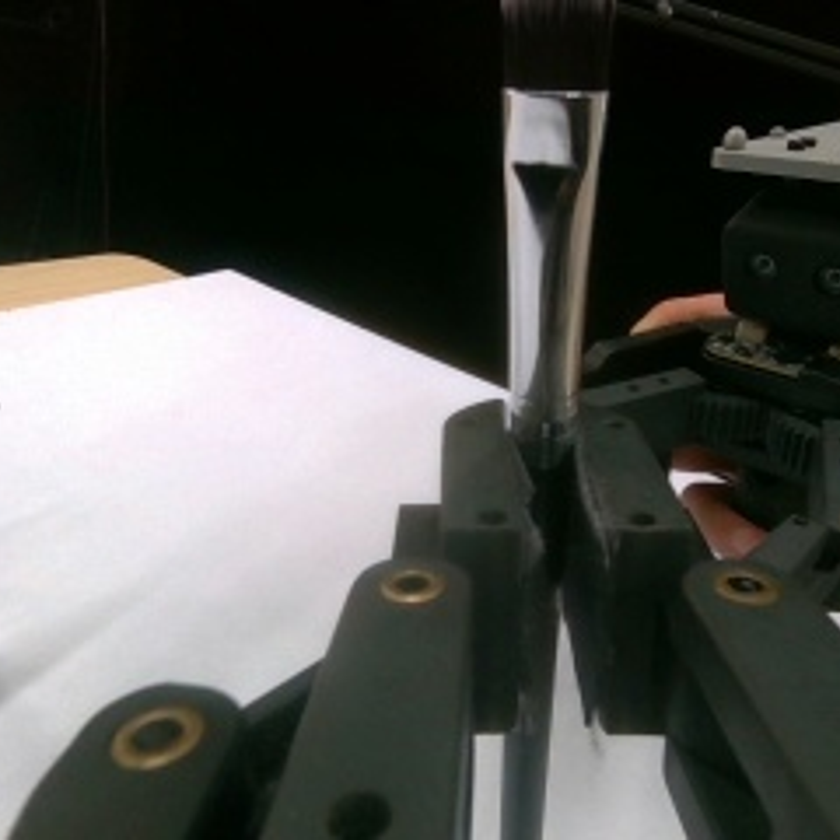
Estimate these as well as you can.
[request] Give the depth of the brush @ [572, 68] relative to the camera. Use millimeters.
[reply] I'd say 71 millimeters.
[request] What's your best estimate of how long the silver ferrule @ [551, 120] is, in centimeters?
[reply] around 4.2 centimeters
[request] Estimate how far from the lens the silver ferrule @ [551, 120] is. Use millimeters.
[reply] It's roughly 73 millimeters from the lens.
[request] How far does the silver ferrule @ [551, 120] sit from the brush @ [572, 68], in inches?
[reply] It's about 0.2 inches.
